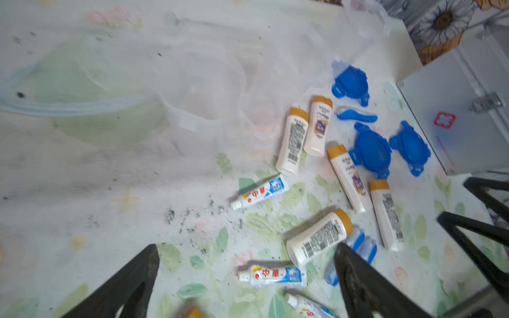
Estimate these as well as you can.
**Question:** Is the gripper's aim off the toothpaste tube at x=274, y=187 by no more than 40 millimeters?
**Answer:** no

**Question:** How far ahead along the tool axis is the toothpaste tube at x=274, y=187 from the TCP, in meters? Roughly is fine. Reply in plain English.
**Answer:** The approach-axis offset between the TCP and the toothpaste tube at x=274, y=187 is 0.18 meters.

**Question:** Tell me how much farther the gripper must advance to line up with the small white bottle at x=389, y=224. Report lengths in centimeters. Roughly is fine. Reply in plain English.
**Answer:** Looking down the gripper's axis, the fingertips are behind the small white bottle at x=389, y=224 by 17 centimeters.

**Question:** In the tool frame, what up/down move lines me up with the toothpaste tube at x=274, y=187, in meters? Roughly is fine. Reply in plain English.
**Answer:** In the gripper's frame, the vertical correction needed to align with the toothpaste tube at x=274, y=187 is 0.09 meters down.

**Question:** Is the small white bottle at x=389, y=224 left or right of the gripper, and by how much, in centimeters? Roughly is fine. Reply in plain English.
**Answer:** The side offset from the fingertips to the small white bottle at x=389, y=224 works out to 25 centimeters to the right.

